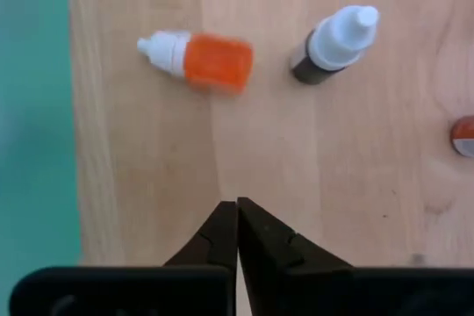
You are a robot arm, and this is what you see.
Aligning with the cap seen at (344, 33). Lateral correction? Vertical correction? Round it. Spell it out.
Three centimetres to the right; six centimetres up
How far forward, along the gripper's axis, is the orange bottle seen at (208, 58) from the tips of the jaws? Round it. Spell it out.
Three centimetres
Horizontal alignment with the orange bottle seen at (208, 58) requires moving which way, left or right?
Left
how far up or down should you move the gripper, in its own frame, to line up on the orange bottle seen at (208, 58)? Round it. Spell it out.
Five centimetres up
